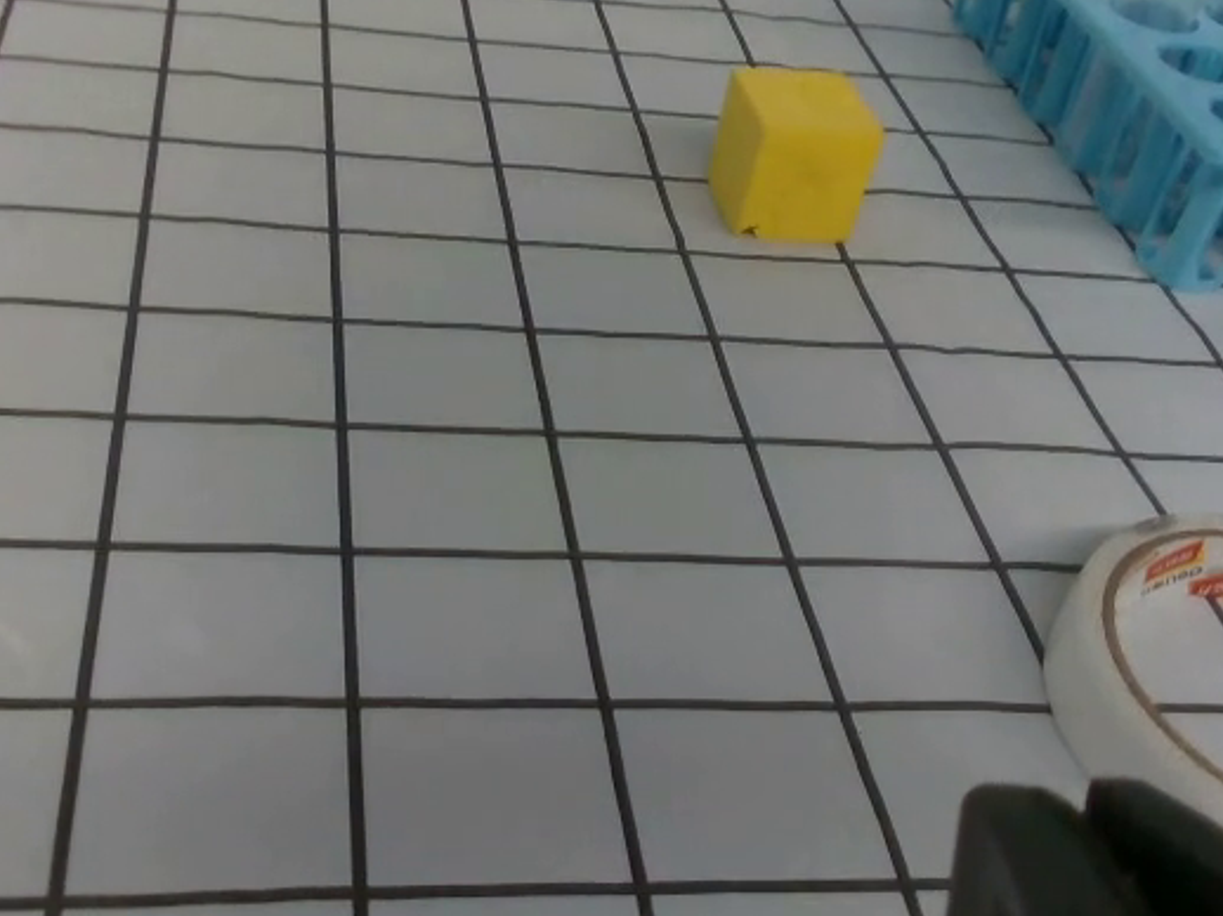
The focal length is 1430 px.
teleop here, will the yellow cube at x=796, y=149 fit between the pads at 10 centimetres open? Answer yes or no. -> yes
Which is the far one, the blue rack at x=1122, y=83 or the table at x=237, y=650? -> Of the blue rack at x=1122, y=83 and the table at x=237, y=650, the one sitting further away is the blue rack.
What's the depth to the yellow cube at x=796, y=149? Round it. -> The distance from the camera to the yellow cube at x=796, y=149 is 17 inches.
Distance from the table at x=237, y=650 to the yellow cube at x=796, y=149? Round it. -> A string stretched from the yellow cube at x=796, y=149 to the table at x=237, y=650 would measure 9 inches.
